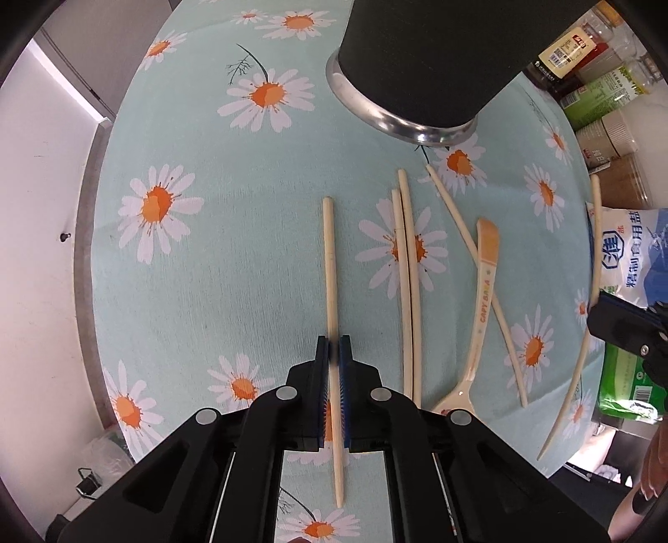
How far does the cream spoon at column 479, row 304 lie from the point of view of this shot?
Looks like 5.2 in.
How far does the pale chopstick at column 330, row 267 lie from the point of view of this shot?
Looks like 5.1 in.
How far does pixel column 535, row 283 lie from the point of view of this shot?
Looks like 5.9 in.
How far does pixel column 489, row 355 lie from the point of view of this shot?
Looks like 5.6 in.
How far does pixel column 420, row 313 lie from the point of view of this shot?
Looks like 5.3 in.
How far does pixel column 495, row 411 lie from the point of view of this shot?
Looks like 5.6 in.
